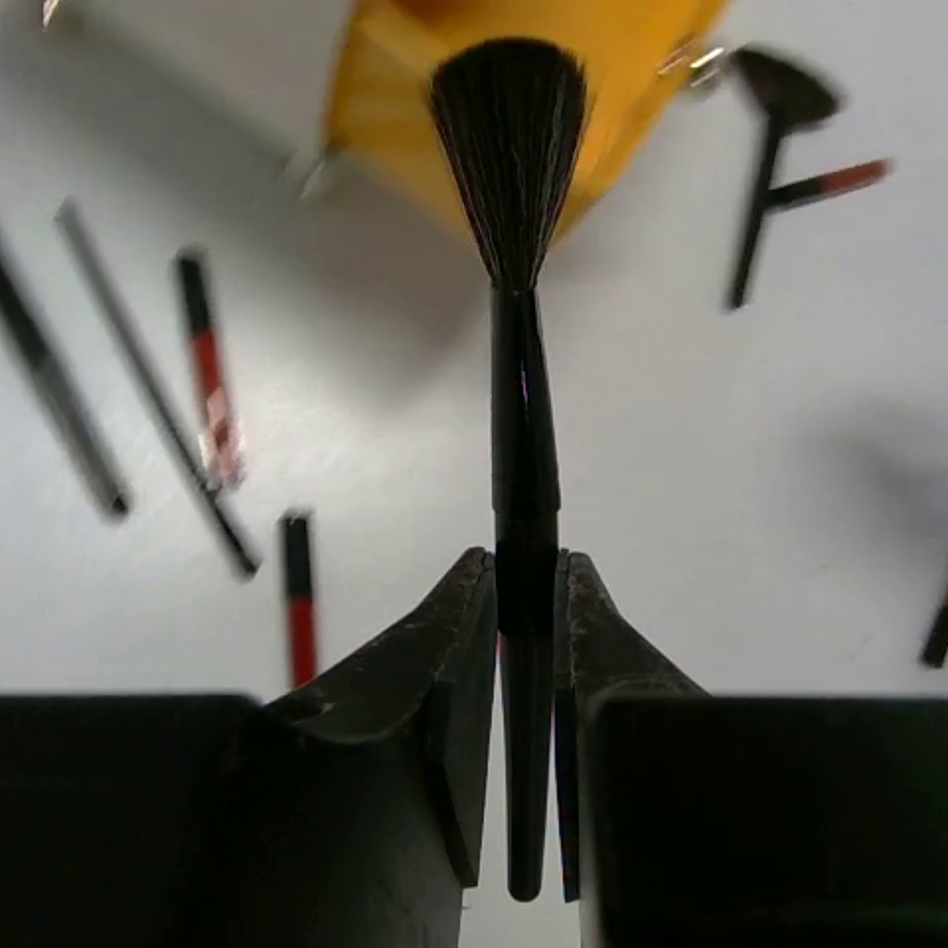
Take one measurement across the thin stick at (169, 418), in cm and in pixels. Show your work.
Real size: about 17.5 cm
Endpoints: (61, 207), (251, 575)
Size in pixels = sqrt((251 - 61)^2 + (575 - 207)^2) = 414 px
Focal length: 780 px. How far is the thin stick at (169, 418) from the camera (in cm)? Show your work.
Depth = focal length * real size / size in pixels = 780 * 17.5 / 414 = 33.0 cm
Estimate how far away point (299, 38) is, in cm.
24.2
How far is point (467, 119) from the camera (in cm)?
11.4
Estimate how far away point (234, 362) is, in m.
0.343
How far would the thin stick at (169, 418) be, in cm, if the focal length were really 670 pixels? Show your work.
Depth = focal length * real size / size in pixels = 670 * 17.5 / 414 = 28.3 cm
